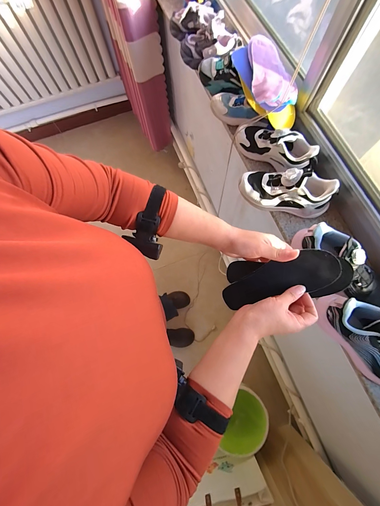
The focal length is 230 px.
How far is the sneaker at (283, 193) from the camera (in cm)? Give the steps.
Edges: (240, 179), (331, 199)
True size parallel to the image plane ≈ 20.7 cm
Size in the image = √((331 − 240)² + (199 − 179)²) = 93 px
Depth = focal length × true size ÷ size in the image = 230 × 20.7 ÷ 93 = 51.2 cm
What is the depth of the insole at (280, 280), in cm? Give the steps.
Edges: (222, 292), (341, 265)
True size parallel to the image plane ≈ 21.2 cm
Size in the image = √((341 − 222)² + (292 − 265)²) = 122 px
Depth = focal length × true size ÷ size in the image = 230 × 21.2 ÷ 122 = 40.0 cm
